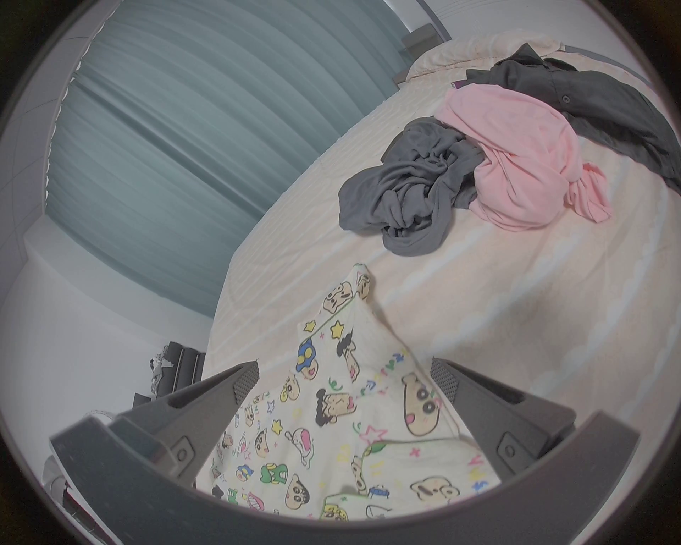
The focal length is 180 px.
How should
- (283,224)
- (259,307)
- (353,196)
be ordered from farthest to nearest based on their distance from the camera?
(283,224)
(259,307)
(353,196)

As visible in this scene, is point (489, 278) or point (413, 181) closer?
point (489, 278)

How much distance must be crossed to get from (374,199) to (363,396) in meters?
0.212

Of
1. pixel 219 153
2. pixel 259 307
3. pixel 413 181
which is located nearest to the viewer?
pixel 413 181

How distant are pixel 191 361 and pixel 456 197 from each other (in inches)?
95.96

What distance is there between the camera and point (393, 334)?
188mm

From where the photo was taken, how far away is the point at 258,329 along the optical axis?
0.400m

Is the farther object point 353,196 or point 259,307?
point 259,307

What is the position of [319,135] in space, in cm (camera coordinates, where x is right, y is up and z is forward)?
(-13.6, 92.2, 105.4)

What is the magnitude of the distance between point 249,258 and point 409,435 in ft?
2.798

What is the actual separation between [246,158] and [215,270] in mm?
1133

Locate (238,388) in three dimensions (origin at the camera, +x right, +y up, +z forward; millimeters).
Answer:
(-47, -53, 70)

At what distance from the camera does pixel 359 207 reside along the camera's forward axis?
0.238 meters

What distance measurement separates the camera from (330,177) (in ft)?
1.868

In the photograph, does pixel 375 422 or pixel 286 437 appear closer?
pixel 375 422

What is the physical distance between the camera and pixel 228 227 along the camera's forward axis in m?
1.365

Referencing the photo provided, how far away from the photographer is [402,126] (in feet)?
1.378

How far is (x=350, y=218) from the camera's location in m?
0.261

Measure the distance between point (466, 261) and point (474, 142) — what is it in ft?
0.409

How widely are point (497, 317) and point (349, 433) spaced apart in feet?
0.586

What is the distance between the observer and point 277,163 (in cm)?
112.0

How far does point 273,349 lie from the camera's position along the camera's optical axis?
12.64 inches

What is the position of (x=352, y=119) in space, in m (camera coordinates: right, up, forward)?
(0.086, 1.039, 1.021)
